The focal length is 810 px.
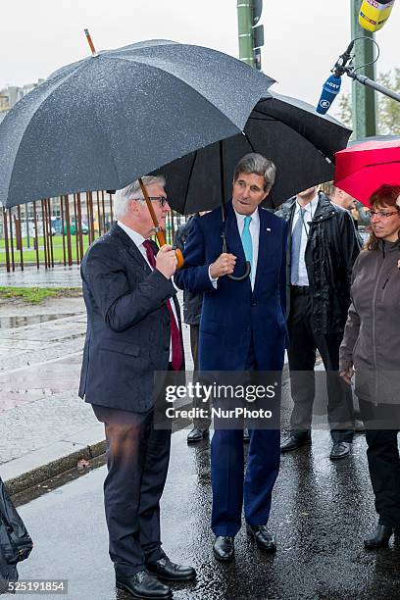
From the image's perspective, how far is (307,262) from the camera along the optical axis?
227 inches

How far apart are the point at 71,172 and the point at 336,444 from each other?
3454 millimetres

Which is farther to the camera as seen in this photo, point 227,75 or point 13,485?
point 13,485

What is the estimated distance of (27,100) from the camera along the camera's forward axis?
11.6 feet

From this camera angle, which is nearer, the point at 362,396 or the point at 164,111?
the point at 164,111

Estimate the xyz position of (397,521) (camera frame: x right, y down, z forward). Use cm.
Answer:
(106, 119, 433)

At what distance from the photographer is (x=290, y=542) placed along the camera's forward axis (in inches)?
174

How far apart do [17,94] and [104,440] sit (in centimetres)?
5760

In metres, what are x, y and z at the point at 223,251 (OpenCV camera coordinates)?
(0.12, -0.25, 4.21)

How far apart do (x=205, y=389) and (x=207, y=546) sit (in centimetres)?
89

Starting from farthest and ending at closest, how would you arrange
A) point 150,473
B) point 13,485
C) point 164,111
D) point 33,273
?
1. point 33,273
2. point 13,485
3. point 150,473
4. point 164,111

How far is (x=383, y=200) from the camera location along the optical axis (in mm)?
4215

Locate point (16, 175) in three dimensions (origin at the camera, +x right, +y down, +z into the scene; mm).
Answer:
(-742, -504, 3260)

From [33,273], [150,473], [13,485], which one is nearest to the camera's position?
[150,473]

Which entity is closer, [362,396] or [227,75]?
[227,75]

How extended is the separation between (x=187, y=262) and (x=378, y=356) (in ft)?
3.68

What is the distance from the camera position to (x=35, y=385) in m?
7.98

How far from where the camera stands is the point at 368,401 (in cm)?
433

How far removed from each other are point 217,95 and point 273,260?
114 cm

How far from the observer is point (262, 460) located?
4344mm

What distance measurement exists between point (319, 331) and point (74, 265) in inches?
727

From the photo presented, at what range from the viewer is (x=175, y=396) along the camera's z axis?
4.14m

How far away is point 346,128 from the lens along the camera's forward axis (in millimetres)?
4543
